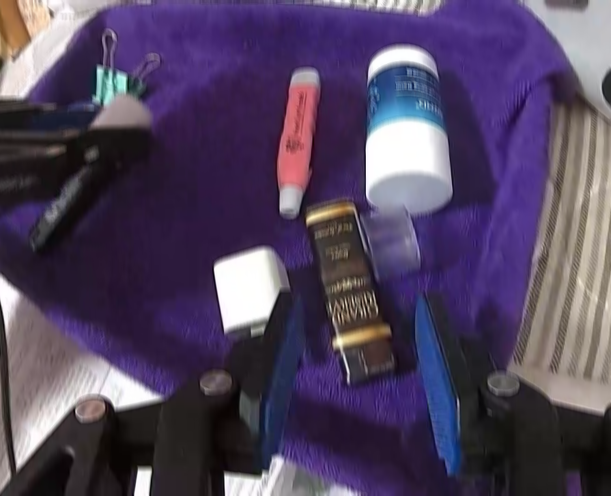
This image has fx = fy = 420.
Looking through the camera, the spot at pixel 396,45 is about 202 millimeters away.
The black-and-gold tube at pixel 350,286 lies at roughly 166 millimeters from the camera.
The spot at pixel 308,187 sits 201 millimeters from the camera.
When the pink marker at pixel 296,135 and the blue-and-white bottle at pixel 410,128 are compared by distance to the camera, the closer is the blue-and-white bottle.
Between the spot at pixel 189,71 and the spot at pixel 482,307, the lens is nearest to the spot at pixel 482,307.
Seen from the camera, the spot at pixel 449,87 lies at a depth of 195 millimeters.
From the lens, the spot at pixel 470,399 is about 75 millimeters away.
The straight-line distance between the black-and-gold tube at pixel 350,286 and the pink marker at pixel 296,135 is 81 millimeters.
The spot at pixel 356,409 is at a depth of 155 millimeters.
